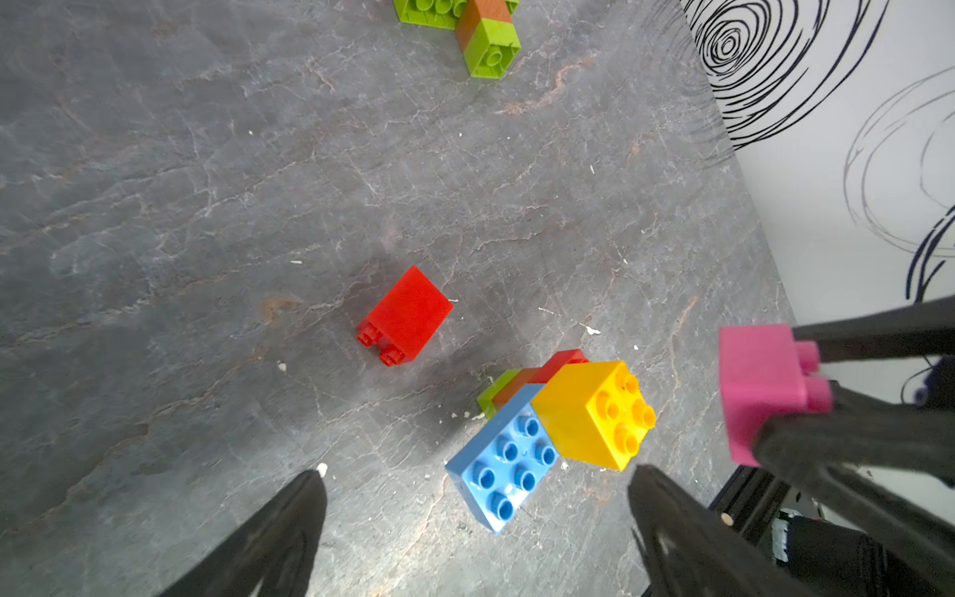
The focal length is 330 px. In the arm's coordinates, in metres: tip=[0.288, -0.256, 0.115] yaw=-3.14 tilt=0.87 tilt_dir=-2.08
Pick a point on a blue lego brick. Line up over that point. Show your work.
Blue lego brick: at (499, 467)
Spot straight below the gripper: (376, 445)
Offset right in the image ≈ 0.042 m
Offset up in the image ≈ -0.006 m
Image right, in the arm's axes = (cos(yaw), sin(yaw)) = (cos(-3.14), sin(-3.14)) = (-1.000, -0.002)
Image up, in the arm's axes = (-sin(yaw), cos(yaw)) = (0.002, -1.000)
Move = offset right × image right + offset up × image up = 0.042 × (-1.000, -0.002) + (-0.006) × (0.002, -1.000) = (-0.042, 0.006) m
Target = tip + move = (0.288, -0.256) + (-0.042, 0.006) = (0.246, -0.250) m
Distance to move = √((-0.042)² + 0.006²) = 0.042 m
Already lined up (within 0.02 m)? 0.042 ≥ 0.02, so no
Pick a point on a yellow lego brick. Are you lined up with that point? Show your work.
Yellow lego brick: at (592, 409)
Spot straight below the gripper: (376, 445)
Offset right in the image ≈ 0.063 m
Offset up in the image ≈ 0.019 m
Image right, in the arm's axes = (cos(yaw), sin(yaw)) = (cos(-3.14), sin(-3.14)) = (-1.000, -0.002)
Image up, in the arm's axes = (-sin(yaw), cos(yaw)) = (0.002, -1.000)
Move = offset right × image right + offset up × image up = 0.063 × (-1.000, -0.002) + 0.019 × (0.002, -1.000) = (-0.063, -0.019) m
Target = tip + move = (0.288, -0.256) + (-0.063, -0.019) = (0.225, -0.275) m
Distance to move = √((-0.063)² + (-0.019)²) = 0.066 m
Lined up (within 0.02 m)? 0.066 ≥ 0.02, so no
